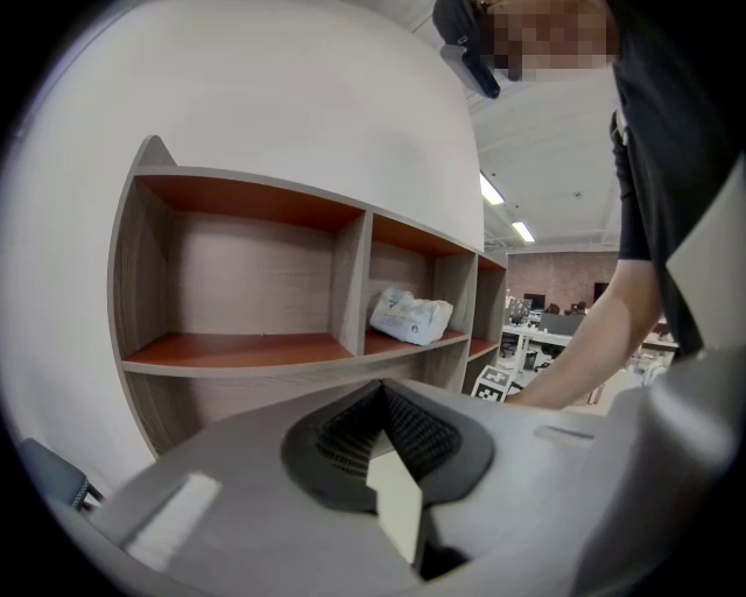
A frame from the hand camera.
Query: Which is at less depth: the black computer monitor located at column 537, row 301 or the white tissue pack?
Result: the white tissue pack
